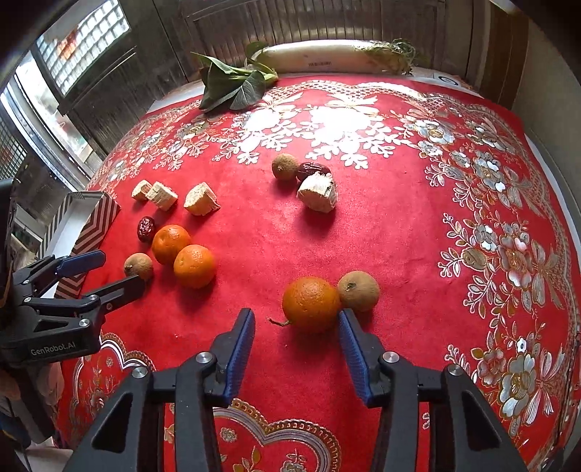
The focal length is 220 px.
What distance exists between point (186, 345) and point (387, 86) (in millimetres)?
412

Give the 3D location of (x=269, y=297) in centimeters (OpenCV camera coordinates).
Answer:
(-1.5, 2.6, 14.7)

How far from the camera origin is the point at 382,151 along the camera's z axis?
0.619 feet

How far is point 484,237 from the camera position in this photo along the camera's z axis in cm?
13.4

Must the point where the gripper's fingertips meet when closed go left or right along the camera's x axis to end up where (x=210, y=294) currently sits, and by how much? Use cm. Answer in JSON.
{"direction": "left", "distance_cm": 6.1}

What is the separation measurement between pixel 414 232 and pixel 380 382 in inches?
4.73

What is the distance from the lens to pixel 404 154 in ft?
0.60

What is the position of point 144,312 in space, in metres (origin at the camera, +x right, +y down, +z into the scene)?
(-0.126, 0.047, 0.158)

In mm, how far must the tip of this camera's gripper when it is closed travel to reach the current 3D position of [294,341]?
15

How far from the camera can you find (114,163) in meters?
0.30

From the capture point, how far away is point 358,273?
124 mm

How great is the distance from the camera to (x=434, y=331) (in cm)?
11.8

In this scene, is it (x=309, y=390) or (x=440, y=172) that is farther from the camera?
(x=440, y=172)

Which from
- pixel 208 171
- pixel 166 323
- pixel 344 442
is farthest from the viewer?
pixel 208 171

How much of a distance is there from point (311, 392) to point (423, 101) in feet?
1.22

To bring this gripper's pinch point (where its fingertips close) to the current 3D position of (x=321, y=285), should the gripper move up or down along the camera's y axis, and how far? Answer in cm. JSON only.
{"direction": "up", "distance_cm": 2.2}

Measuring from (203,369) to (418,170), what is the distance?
21.8 centimetres

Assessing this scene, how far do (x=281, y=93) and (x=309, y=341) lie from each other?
1.102ft

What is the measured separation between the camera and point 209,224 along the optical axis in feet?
0.60

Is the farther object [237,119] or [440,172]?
[237,119]

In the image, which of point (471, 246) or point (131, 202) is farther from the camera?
point (131, 202)

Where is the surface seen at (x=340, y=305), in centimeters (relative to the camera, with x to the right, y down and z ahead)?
(2.7, 2.6, 12.2)

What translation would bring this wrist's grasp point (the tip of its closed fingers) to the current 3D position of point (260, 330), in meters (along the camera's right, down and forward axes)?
(-0.021, 0.010, 0.010)

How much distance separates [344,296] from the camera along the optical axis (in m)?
0.12

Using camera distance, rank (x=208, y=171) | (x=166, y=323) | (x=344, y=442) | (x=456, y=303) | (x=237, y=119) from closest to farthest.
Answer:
1. (x=344, y=442)
2. (x=456, y=303)
3. (x=166, y=323)
4. (x=208, y=171)
5. (x=237, y=119)

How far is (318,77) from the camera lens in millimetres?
288

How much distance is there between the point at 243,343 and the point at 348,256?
3.66 inches
